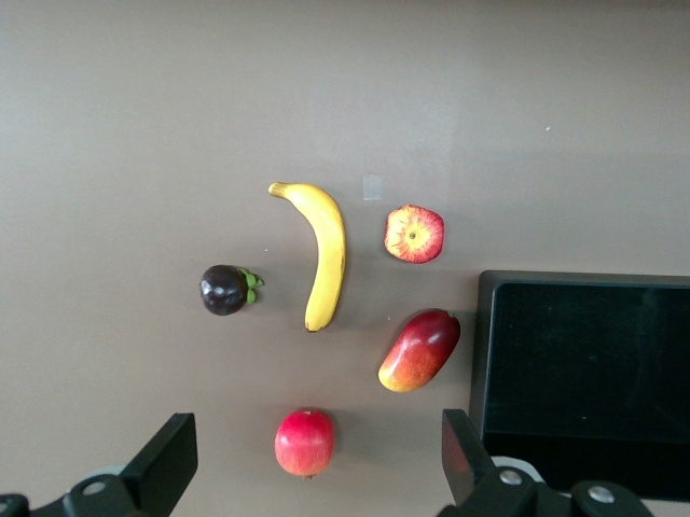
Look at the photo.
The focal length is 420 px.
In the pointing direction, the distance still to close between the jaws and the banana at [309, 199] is 13.4in.
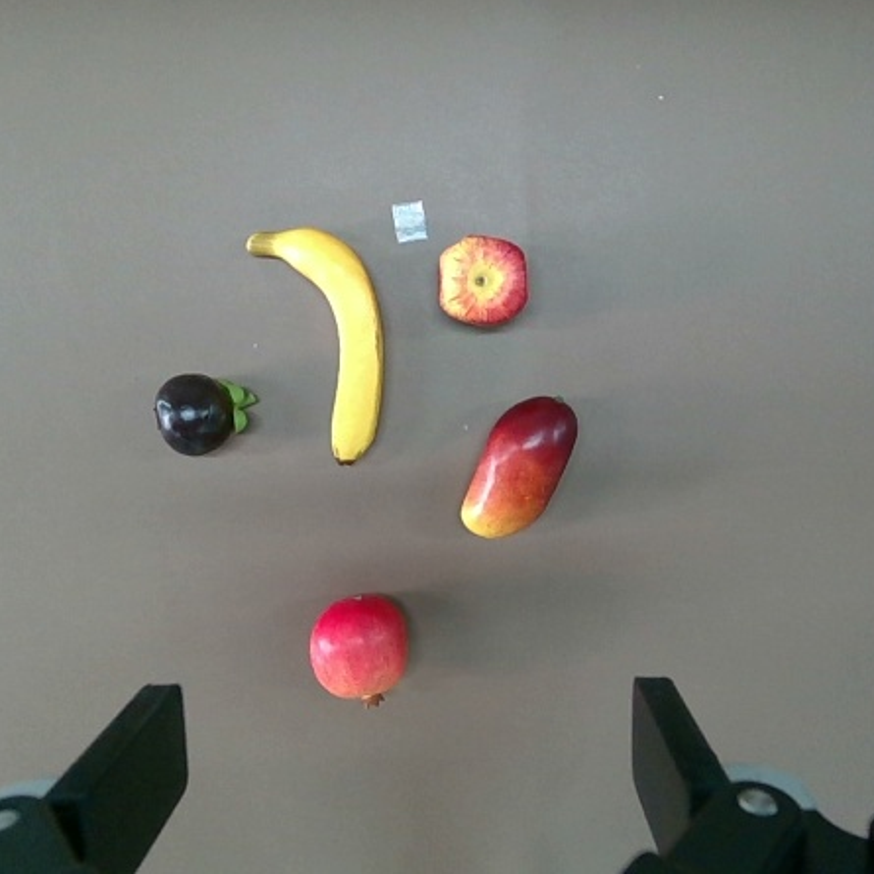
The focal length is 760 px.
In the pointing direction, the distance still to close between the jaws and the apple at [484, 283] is 15.5in.
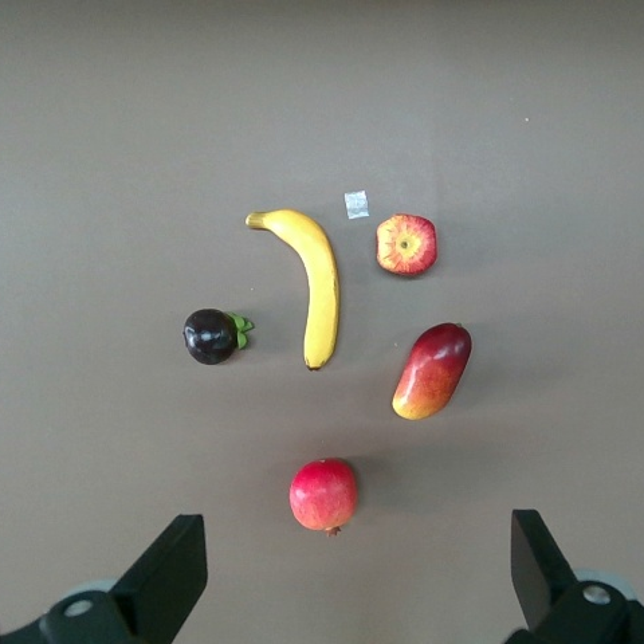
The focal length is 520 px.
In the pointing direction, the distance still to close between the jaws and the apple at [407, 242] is 15.6in.
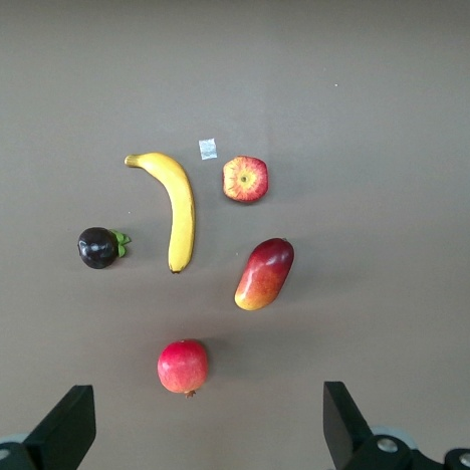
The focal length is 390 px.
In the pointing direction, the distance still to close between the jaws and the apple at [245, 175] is 15.5in.
